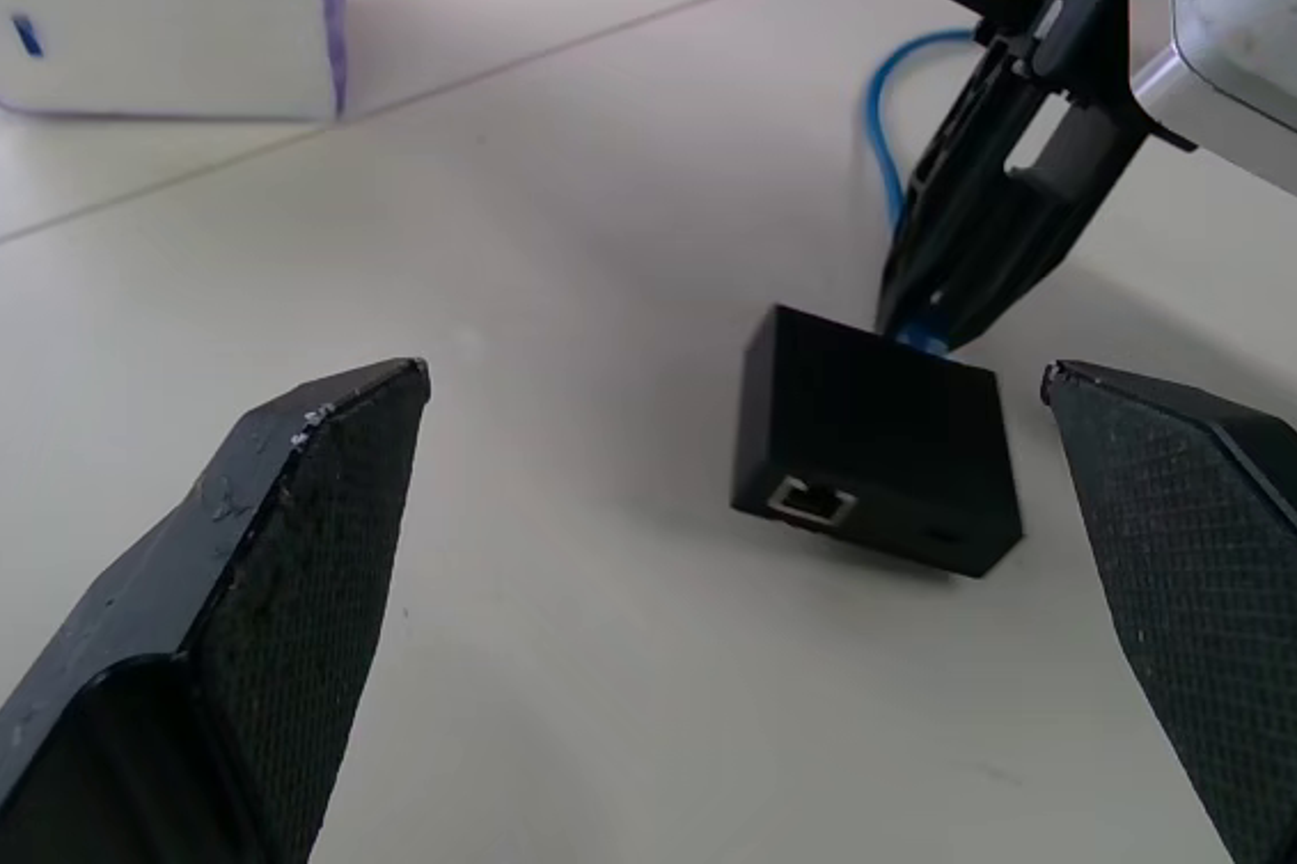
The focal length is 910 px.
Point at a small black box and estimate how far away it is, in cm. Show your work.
Location: (871, 441)
Edges: (744, 403), (1010, 480)
Apparent size = √((1010 - 744)² + (480 - 403)²) = 277 px
Actual size ≈ 5.6 cm
Depth = focal length × actual size / apparent size = 910 × 5.6 / 277 = 18.4 cm
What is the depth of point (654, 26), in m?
0.347
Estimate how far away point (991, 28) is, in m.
0.211
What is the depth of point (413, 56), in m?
0.308
